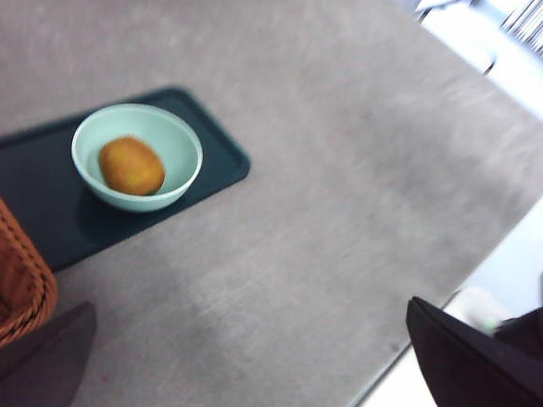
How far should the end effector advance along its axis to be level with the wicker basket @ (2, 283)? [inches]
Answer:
approx. 7.5 inches
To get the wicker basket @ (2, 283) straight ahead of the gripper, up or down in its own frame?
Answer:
down
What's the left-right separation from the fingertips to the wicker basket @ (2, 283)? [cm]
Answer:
20.1 centimetres left
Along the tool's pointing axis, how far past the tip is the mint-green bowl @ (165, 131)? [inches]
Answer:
approx. 13.9 inches
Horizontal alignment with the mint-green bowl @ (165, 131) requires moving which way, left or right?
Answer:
left
